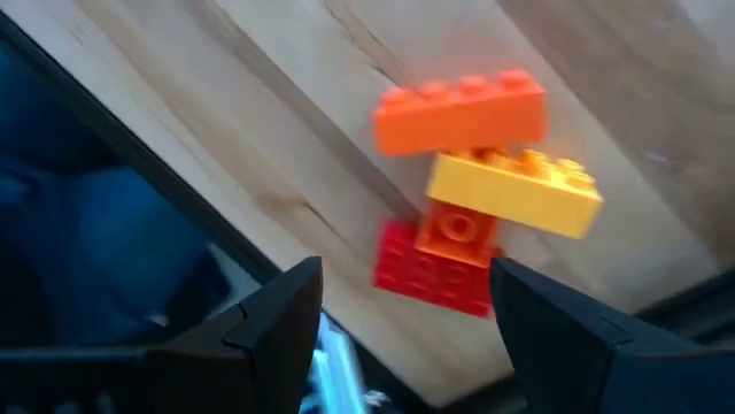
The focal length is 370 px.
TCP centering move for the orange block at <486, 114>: right 30 mm; up 40 mm
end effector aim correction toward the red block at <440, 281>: right 22 mm; down 42 mm
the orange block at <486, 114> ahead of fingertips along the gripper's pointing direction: 43 mm
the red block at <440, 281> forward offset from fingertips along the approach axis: 62 mm
